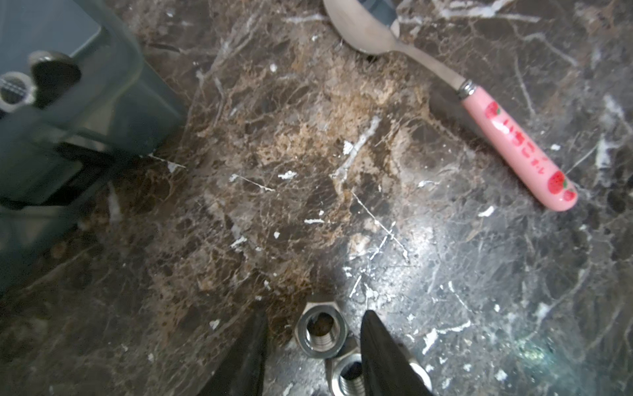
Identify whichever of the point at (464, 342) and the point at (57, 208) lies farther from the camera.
the point at (464, 342)
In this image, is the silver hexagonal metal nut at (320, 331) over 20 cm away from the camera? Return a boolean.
false
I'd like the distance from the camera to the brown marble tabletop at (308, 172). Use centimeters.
~12.1 cm
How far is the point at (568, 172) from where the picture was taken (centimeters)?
~13.0 cm
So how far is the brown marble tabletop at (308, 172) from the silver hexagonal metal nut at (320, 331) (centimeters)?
~7.8 cm
